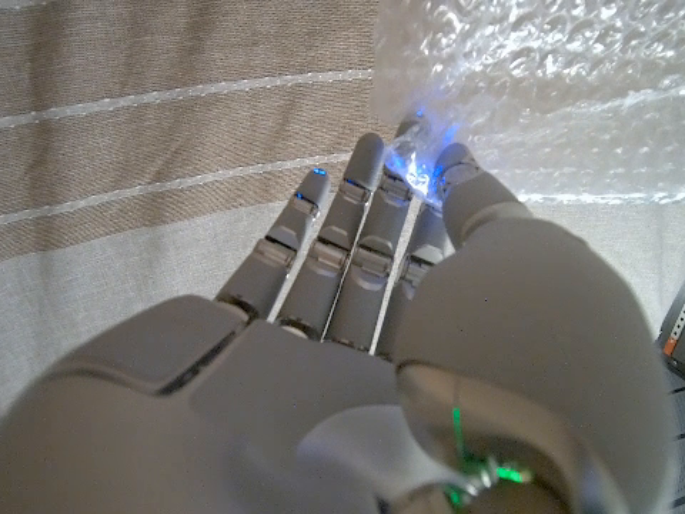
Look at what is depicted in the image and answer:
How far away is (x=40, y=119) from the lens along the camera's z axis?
1.491ft

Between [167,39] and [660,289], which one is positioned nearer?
[167,39]

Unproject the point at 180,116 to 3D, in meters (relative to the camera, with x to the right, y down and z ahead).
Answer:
(-0.225, -0.182, 0.476)

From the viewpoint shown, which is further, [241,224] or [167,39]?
[241,224]

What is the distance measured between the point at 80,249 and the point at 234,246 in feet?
0.725

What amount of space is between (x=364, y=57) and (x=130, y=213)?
0.415 m

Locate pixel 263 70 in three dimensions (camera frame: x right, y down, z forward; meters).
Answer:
(-0.108, -0.241, 0.466)

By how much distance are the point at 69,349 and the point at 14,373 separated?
0.314 ft

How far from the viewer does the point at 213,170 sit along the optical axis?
0.511 meters

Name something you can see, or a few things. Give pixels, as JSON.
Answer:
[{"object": "bubble wrap", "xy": [594, 86]}]

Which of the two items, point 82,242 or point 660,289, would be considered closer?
point 82,242

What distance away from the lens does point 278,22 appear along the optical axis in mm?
445

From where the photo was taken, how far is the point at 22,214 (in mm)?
497

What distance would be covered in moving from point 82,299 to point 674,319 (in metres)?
2.532

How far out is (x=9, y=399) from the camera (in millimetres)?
617

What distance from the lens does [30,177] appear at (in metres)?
0.480

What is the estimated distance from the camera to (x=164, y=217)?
1.736 feet

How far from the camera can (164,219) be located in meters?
0.530
